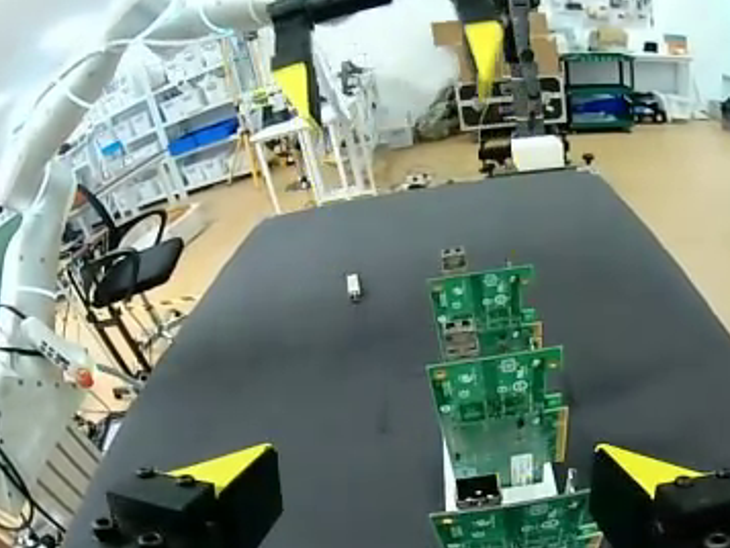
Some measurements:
Q1. which one is more distant the spot at pixel <346, 225> or the module at <352, 287>
A1. The spot at pixel <346, 225> is the farther one.

Q2. Find the distance between the spot at pixel <702, 219> and the camera.
A2. It's 1.74 m away.

Q3. depth check: the spot at pixel <434, 540> beyond the spot at pixel <227, 113>?
A3. no

Q4. how far away is the spot at pixel <708, 471> from the camera in this shot
A4. It's about 0.21 m away.

